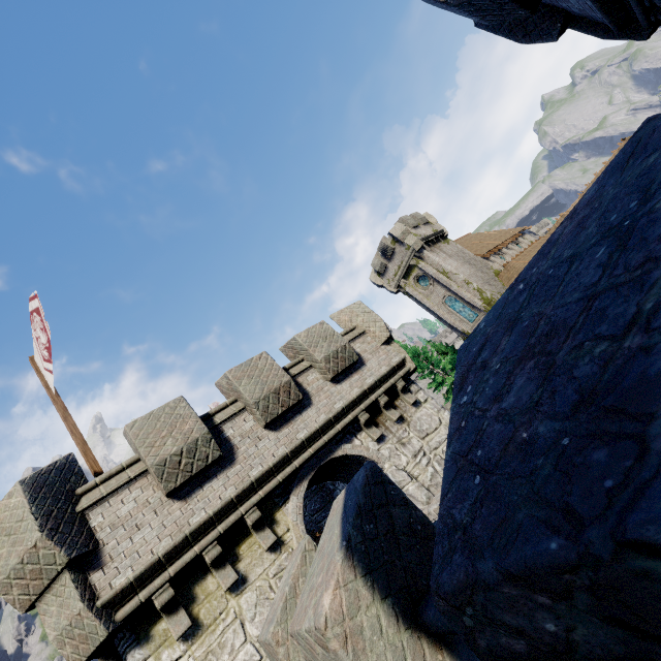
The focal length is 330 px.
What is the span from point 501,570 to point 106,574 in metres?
7.81

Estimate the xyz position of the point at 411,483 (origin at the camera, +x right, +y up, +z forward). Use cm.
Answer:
(219, -414, 892)

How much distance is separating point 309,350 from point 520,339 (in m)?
9.03

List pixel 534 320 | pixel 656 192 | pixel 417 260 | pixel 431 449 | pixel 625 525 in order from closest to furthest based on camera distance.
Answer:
pixel 625 525 → pixel 656 192 → pixel 534 320 → pixel 431 449 → pixel 417 260

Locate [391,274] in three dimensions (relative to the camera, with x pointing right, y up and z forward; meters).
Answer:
(7.05, 6.46, 37.94)

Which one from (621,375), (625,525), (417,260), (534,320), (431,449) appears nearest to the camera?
(625,525)

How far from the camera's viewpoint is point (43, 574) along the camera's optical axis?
18.8 feet

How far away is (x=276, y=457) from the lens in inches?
323

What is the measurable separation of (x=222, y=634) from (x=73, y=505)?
378cm

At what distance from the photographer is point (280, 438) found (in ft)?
28.1

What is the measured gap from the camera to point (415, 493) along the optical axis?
28.9ft

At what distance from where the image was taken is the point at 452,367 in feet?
138

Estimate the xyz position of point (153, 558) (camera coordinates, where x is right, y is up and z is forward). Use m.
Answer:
(-3.36, -4.32, 6.27)

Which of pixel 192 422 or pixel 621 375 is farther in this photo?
pixel 192 422

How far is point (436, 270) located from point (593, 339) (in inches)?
1415

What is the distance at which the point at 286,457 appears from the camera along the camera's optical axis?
827 cm

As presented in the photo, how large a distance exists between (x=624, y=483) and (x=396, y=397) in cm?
1071

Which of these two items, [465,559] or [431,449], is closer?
[465,559]

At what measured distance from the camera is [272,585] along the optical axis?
6867 mm

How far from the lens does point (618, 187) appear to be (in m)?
1.14

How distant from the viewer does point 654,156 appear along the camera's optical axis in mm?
1022

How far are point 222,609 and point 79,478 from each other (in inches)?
158
